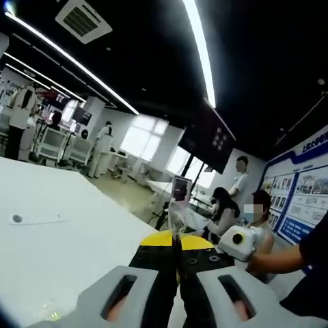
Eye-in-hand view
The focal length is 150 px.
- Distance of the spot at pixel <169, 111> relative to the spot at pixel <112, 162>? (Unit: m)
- 2.5 metres
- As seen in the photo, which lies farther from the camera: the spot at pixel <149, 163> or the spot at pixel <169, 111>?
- the spot at pixel <149, 163>
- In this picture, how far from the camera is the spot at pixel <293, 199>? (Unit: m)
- 1.5 metres
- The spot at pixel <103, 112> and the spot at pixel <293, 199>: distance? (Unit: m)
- 7.3 metres
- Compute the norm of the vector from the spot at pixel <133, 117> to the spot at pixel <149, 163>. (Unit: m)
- 2.1 metres
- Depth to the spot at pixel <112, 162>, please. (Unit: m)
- 4.7 metres
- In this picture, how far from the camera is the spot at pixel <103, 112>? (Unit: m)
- 6.1 metres
